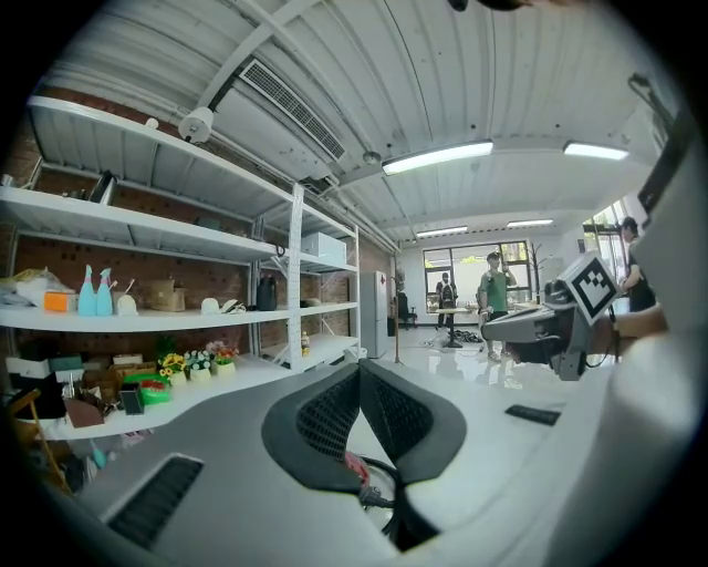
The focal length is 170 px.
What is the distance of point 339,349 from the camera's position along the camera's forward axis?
1.59m

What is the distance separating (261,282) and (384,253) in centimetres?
465.0

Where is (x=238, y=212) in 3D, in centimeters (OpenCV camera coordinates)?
(-104.8, -62.5, 124.2)

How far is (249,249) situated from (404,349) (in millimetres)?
3186

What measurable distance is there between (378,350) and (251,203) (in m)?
2.71

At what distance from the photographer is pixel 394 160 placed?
1502 millimetres

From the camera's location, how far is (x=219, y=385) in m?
0.71

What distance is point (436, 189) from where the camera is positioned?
260.9cm

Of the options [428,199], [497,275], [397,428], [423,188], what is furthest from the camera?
[428,199]

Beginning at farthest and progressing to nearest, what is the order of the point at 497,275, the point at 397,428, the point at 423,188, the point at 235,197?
the point at 423,188 > the point at 497,275 > the point at 235,197 > the point at 397,428

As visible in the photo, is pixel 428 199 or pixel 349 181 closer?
pixel 349 181

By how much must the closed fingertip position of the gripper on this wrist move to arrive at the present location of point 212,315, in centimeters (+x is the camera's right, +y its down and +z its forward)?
(-71.4, 10.7, 55.8)

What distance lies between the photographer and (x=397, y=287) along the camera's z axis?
2199 millimetres

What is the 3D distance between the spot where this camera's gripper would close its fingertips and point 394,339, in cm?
418.4

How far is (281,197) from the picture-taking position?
41.77 inches

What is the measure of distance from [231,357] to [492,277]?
3293mm

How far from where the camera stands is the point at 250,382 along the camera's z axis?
0.83m

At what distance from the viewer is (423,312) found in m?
5.27

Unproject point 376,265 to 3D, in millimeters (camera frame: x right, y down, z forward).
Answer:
(550, -476, 4575)

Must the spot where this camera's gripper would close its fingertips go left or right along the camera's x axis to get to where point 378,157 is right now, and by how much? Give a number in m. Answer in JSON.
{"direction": "right", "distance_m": 0.215}

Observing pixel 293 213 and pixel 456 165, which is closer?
pixel 293 213

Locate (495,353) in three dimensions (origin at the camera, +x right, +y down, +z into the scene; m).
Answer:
(2.223, 1.150, 2.125)

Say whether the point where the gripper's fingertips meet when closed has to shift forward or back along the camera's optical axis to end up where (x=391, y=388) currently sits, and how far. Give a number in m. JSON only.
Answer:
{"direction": "back", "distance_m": 0.037}

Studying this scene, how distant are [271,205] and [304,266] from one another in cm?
72.3

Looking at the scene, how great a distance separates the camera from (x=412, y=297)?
5.44m

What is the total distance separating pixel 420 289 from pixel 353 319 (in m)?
3.27
